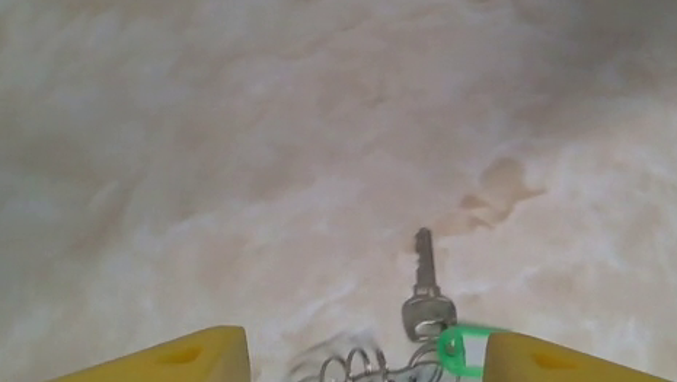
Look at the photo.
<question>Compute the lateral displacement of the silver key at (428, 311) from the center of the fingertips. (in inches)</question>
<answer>Right by 1.1in.</answer>
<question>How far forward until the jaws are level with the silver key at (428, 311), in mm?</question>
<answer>Around 139mm.</answer>
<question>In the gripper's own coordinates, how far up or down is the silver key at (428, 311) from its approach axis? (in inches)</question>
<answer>Down by 4.5in.</answer>
